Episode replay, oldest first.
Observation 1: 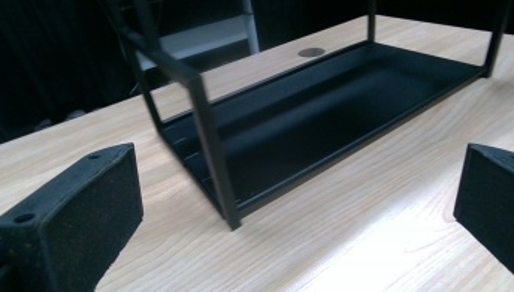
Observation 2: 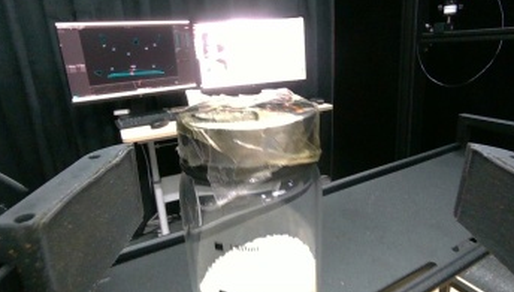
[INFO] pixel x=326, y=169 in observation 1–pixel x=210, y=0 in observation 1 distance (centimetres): 169
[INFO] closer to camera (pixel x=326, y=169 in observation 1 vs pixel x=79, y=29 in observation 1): pixel x=326, y=169 in observation 1
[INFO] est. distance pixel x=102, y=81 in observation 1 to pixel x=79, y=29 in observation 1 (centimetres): 32
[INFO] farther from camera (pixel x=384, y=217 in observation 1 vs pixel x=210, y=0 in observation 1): pixel x=210, y=0 in observation 1
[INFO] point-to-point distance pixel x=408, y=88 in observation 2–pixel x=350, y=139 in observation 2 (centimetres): 48
